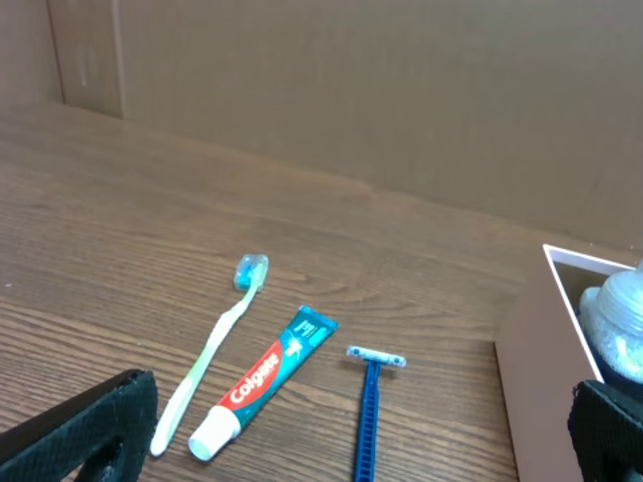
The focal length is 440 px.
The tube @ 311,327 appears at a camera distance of 0.338 m.
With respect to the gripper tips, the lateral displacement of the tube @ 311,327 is 0.038 m to the left.
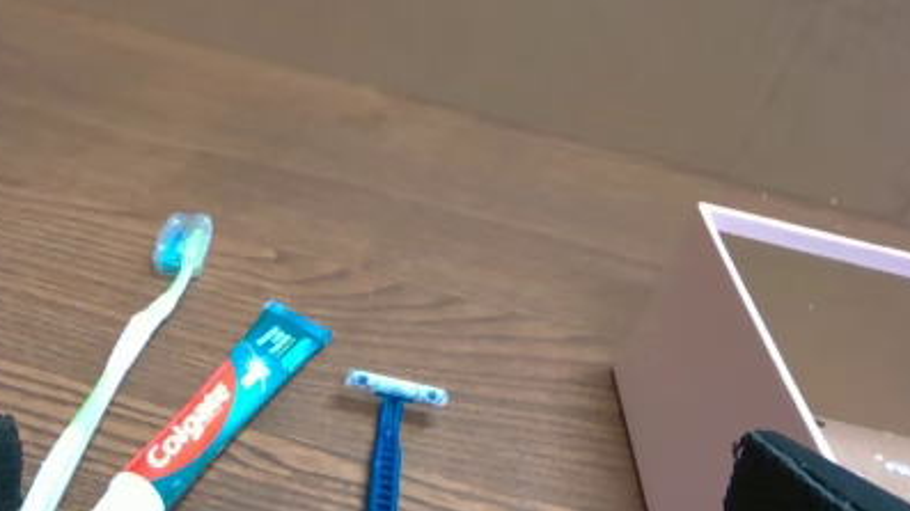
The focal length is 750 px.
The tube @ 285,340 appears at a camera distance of 0.337 m.
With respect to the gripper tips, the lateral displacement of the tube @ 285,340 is 0.038 m to the left.
